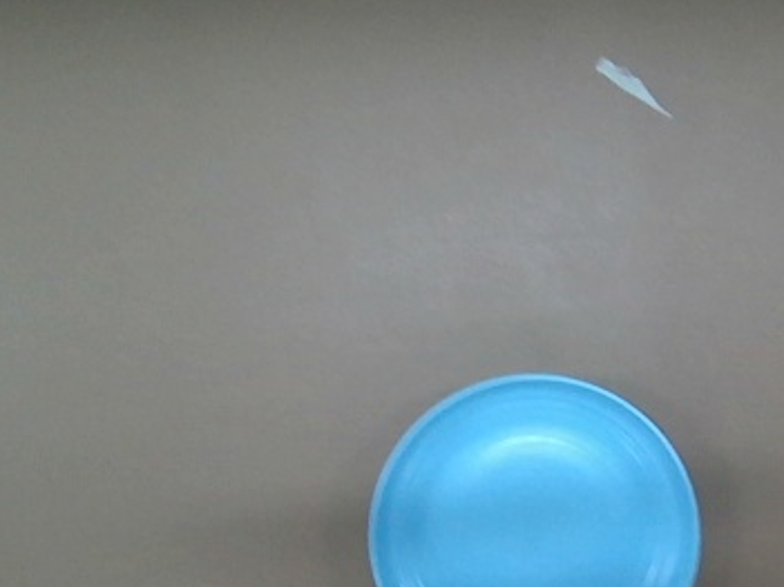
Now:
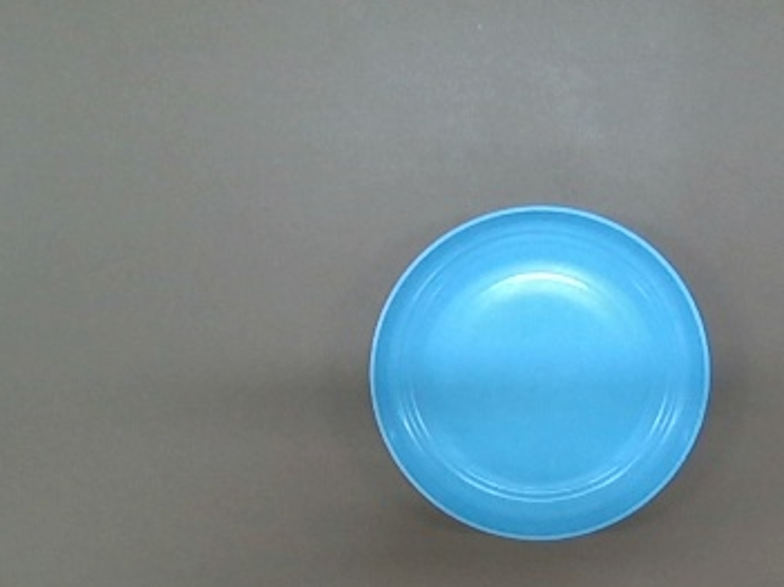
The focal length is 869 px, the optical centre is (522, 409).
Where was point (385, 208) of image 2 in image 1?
[374, 388]
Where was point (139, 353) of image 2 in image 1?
[148, 546]
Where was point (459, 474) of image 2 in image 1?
out of view
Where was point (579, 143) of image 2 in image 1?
[551, 312]
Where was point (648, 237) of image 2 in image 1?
[626, 392]
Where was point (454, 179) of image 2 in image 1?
[437, 356]
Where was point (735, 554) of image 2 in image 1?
out of view
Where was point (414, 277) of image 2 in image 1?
[406, 452]
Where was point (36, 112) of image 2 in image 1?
[46, 330]
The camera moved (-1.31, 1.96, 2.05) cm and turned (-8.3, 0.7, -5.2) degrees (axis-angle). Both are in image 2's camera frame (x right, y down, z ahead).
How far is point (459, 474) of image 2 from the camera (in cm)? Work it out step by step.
Same point in image 1: out of view, so can't triangulate
Estimated depth ≈ 52.8 cm
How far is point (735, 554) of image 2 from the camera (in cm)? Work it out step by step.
Same point in image 1: out of view, so can't triangulate
Estimated depth ≈ 55.3 cm
